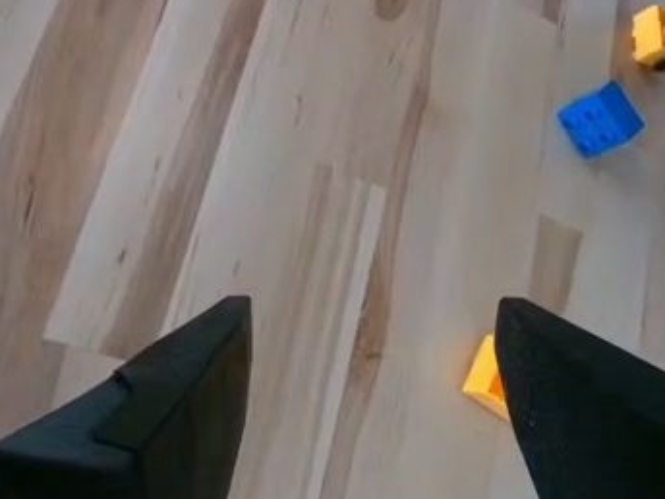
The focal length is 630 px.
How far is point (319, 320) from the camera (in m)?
0.290
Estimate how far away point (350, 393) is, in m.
0.288
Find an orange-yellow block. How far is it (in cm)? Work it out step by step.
Pixel: (664, 28)
Edges: (664, 6), (664, 58)
Size in pixels = 58 - 6 = 52 px
True size ≈ 3.3 cm
Distance from the camera = focal length * true size / size in pixels = 630 * 3.3 / 52 = 40.0 cm
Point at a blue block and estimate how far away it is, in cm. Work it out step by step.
Pixel: (600, 118)
Edges: (584, 96), (617, 146)
Size in pixels = sqrt((617 - 584)^2 + (146 - 96)^2) = 60 px
True size ≈ 3.3 cm
Distance from the camera = focal length * true size / size in pixels = 630 * 3.3 / 60 = 34.6 cm
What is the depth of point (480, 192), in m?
0.336
